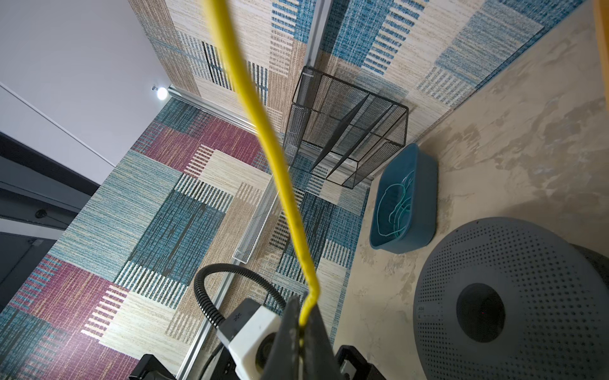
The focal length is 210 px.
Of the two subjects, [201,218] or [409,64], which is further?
[201,218]

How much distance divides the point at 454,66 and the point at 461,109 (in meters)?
0.092

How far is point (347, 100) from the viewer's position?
66.9cm

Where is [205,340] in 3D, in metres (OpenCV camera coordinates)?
(-0.298, 0.445, 0.665)

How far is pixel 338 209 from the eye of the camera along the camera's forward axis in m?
0.905

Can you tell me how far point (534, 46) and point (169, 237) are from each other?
102.3 cm

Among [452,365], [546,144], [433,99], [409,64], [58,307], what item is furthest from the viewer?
[58,307]

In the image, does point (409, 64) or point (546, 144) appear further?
point (409, 64)

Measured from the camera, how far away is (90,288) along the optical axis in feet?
2.172

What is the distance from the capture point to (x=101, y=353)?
62.0cm

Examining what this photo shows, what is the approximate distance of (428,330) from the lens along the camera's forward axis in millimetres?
276

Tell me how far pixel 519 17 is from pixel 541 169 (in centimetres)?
28.7

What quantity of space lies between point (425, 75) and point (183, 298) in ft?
3.048

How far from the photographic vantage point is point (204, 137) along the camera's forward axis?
0.899 metres

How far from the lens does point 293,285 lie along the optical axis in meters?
0.778

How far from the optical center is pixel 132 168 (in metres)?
0.802

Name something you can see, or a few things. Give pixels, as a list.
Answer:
- cable (264, 125)

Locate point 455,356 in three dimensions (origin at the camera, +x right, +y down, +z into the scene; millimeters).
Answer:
(167, 171, 231)
